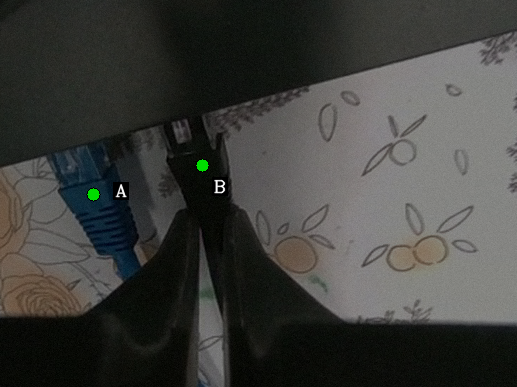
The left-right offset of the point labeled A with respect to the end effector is 2.9 cm left.
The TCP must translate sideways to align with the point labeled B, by 0.3 cm left.
